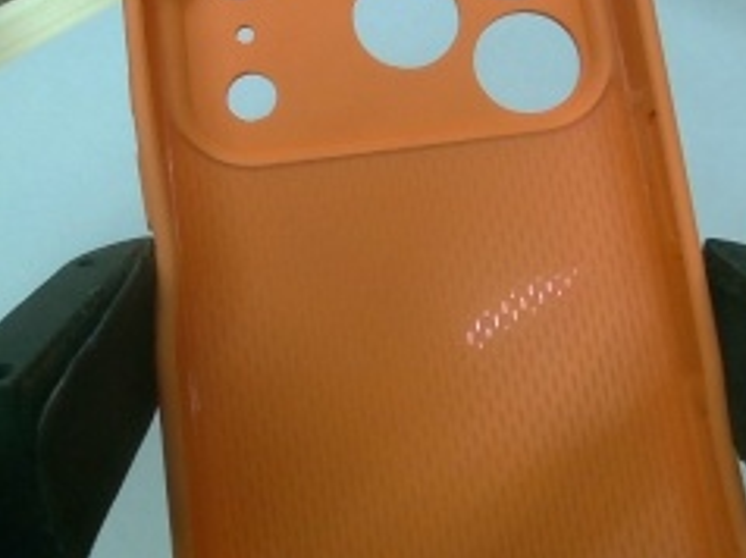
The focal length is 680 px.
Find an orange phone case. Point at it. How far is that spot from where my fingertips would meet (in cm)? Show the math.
Where the fingertips would meet: at (419, 280), depth ≈ 11.4 cm
Orange phone case: at (446, 424), depth ≈ 8.9 cm
Ahead = object depth - fingertip depth = 8.9 - 11.4 = -2.5 cm
Right of the fingertips ≈ 0.2 cm
Down from the fingertips ≈ 1.7 cm
Distance = sqrt(ahead^2 + right^2 + down^2) = sqrt((-2.5)^2 + 0.2^2 + 1.7^2) = 3.0 cm
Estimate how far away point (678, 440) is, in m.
0.086
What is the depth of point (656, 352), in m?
0.088
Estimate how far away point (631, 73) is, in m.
0.092
